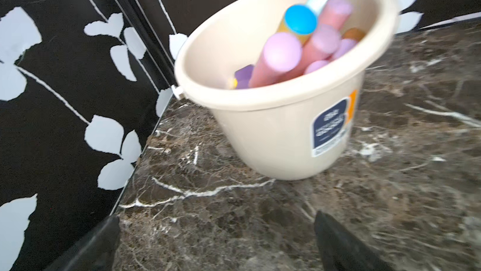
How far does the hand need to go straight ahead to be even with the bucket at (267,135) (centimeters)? Approximately 9.6 cm.
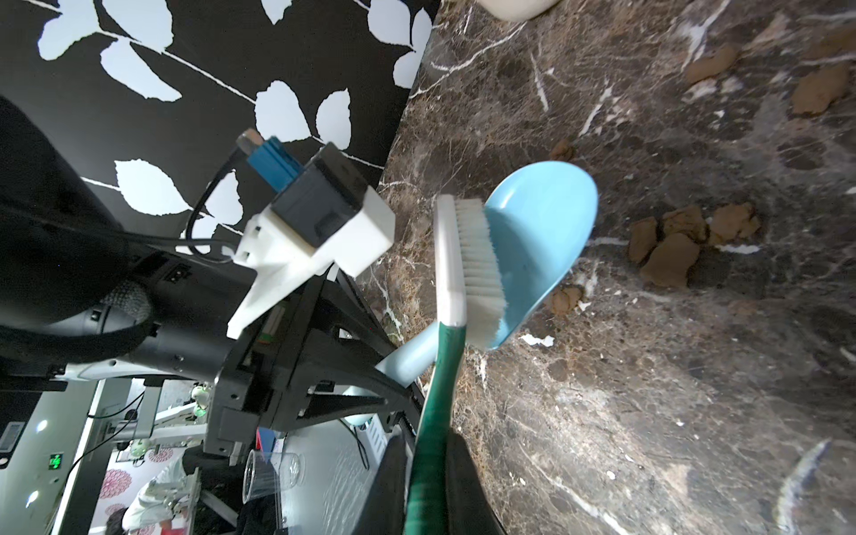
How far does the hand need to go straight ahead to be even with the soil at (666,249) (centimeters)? Approximately 11.3 cm.
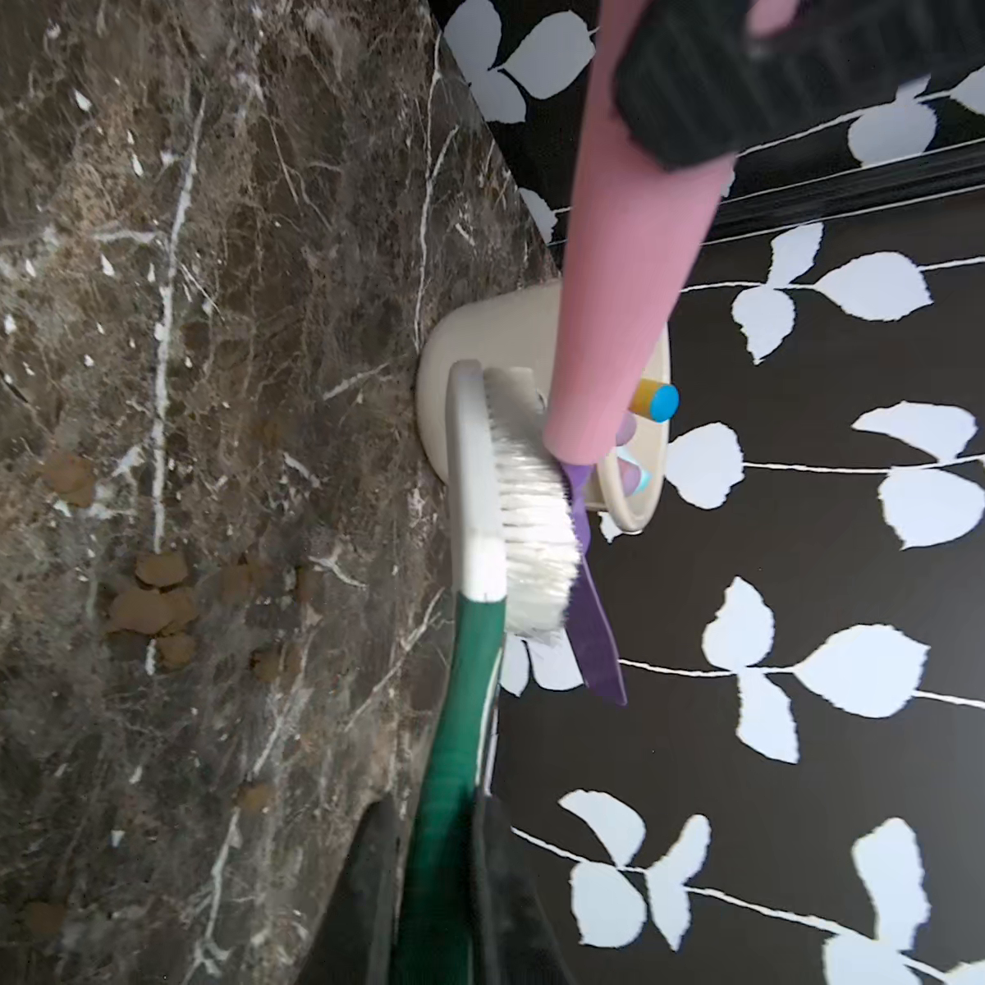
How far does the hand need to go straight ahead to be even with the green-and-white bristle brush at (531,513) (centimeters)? Approximately 5.0 cm.
